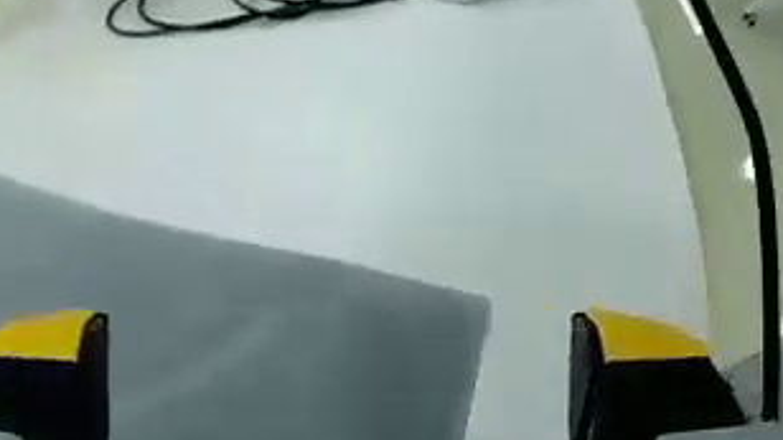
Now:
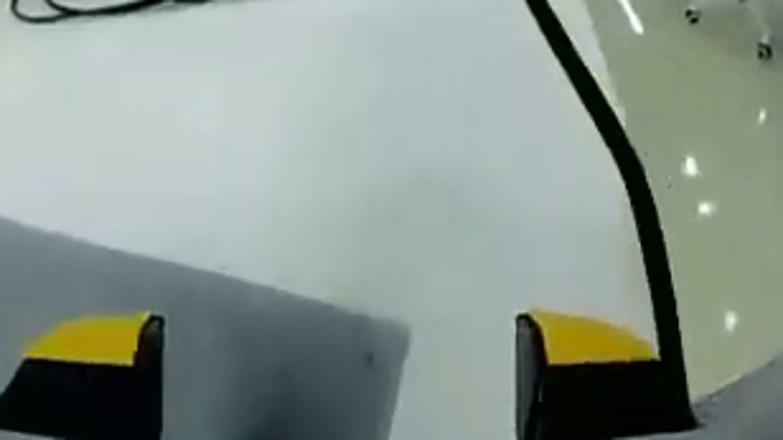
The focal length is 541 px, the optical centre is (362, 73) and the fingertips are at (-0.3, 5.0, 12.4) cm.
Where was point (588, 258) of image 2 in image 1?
[658, 256]
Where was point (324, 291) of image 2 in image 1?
[413, 270]
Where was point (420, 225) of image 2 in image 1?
[501, 218]
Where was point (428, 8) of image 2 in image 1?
[502, 24]
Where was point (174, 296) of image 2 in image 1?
[280, 278]
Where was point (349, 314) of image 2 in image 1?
[436, 289]
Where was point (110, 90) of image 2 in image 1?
[215, 100]
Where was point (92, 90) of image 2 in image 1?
[198, 100]
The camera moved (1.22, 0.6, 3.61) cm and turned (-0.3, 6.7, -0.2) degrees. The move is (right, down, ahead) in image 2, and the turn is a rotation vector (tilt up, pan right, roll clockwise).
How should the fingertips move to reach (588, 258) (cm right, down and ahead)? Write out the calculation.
In image 1: (658, 256)
Lens distortion: too large to triangulate
Estimated depth ≈ 18.9 cm
Right of the camera ≈ 8.9 cm
Down from the camera ≈ 7.2 cm
Offset = (right, down, depth) − fingertips = (8.9, 7.2, 18.9) − (-0.3, 5.0, 12.4) = (9.2, 2.2, 6.5) cm
Between the fingers? no
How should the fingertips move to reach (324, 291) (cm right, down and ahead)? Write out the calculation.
In image 1: (413, 270)
Lens distortion: too large to triangulate
Estimated depth ≈ 18.4 cm
Right of the camera ≈ -1.4 cm
Down from the camera ≈ 7.9 cm
Offset = (right, down, depth) − fingertips = (-1.4, 7.9, 18.4) − (-0.3, 5.0, 12.4) = (-1.1, 2.9, 6.0) cm
Between the fingers? no
